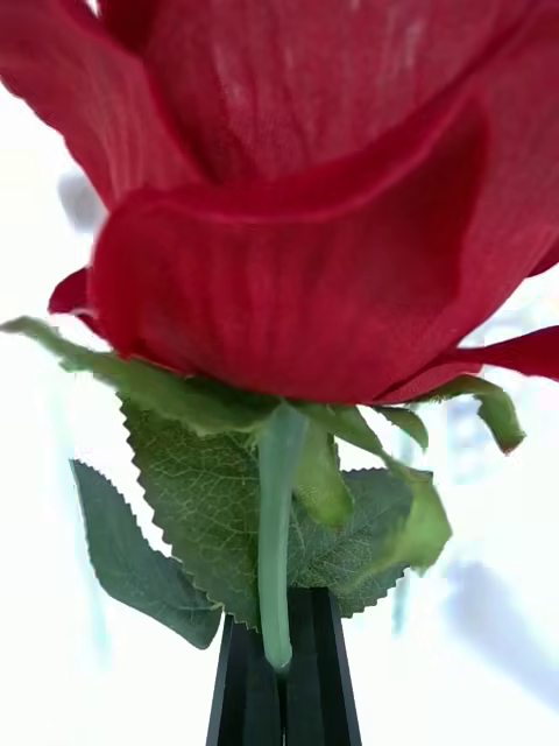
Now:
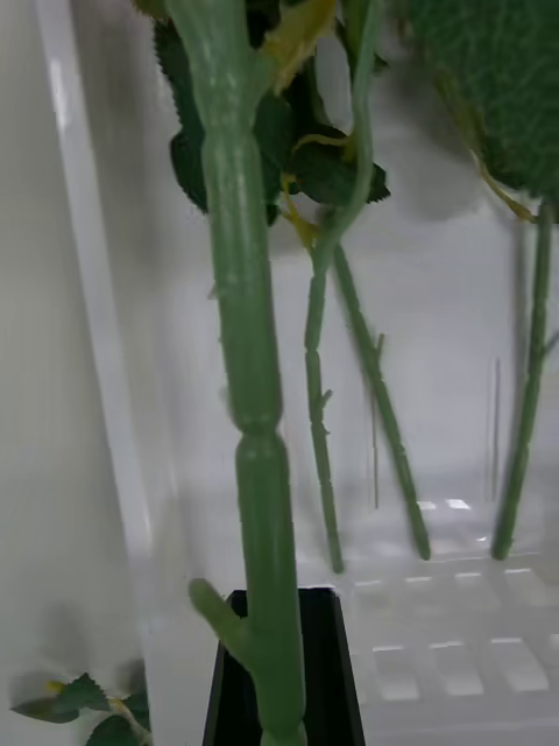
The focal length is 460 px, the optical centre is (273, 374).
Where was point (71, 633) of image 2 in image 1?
out of view
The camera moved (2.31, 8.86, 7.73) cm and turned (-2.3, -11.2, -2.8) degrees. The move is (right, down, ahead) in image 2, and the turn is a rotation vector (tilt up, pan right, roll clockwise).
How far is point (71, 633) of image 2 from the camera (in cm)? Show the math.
In image 1: out of view, so can't triangulate
Depth by eye ~ 25.7 cm
